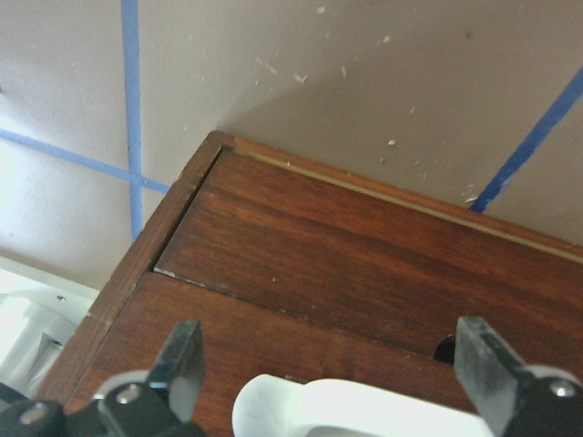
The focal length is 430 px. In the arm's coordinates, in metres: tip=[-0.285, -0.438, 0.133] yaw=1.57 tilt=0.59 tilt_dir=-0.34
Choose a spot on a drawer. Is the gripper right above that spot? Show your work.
Drawer: pixel (363, 264)
Spot straight below the gripper: (369, 128)
Gap right in the picture ≈ 0.008 m
Gap up in the picture ≈ -0.041 m
Picture right, in the arm's axes = (cos(yaw), sin(yaw)) = (cos(1.57), sin(1.57)) = (0.001, 1.000)
Picture up, in the arm's axes = (-sin(yaw), cos(yaw)) = (-1.000, 0.001)
Move = gap right × picture right + gap up × picture up = 0.008 × (0.001, 1.000) + (-0.041) × (-1.000, 0.001) = (0.041, 0.008) m
New position = tip + move = (-0.285, -0.438) + (0.041, 0.008) = (-0.244, -0.430) m
Length of the move = √(0.041² + 0.008²) = 0.042 m
Lined up (within 0.02 m)? 0.042 ≥ 0.02, so no
